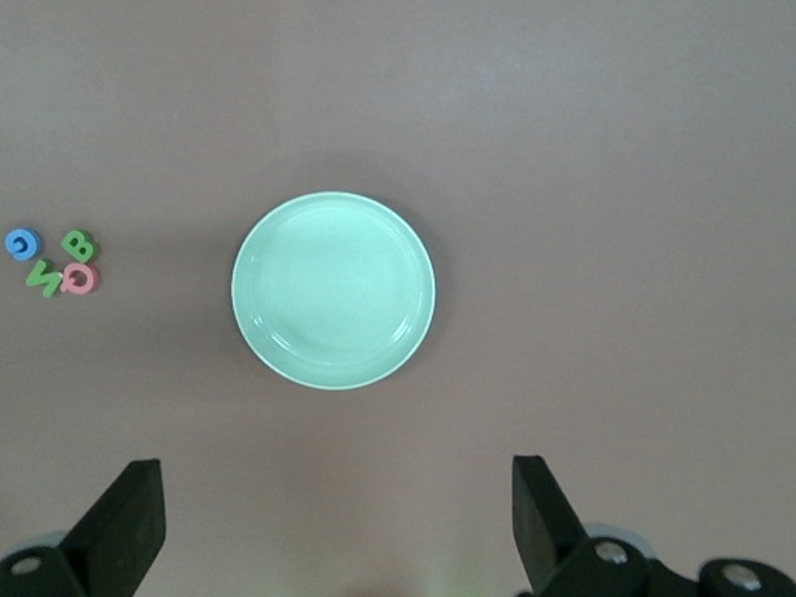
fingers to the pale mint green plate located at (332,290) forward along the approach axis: 43.3 cm
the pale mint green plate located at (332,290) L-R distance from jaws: left: 2.9 cm
